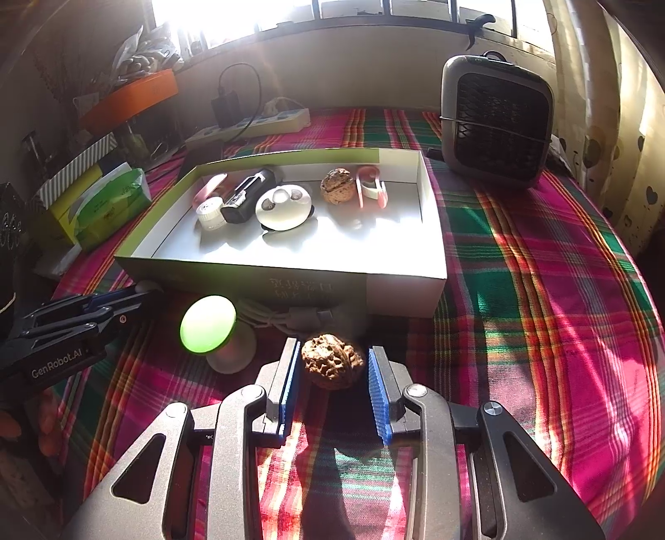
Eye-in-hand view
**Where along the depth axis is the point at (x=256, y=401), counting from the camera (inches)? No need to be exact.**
3 in.

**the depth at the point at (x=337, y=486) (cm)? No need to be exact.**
9 cm.

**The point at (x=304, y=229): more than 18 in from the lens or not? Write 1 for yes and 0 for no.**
0

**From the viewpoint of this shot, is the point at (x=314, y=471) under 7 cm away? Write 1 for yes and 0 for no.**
0

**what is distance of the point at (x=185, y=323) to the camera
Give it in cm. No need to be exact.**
12 cm.

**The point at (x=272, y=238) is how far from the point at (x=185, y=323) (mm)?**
98 mm.

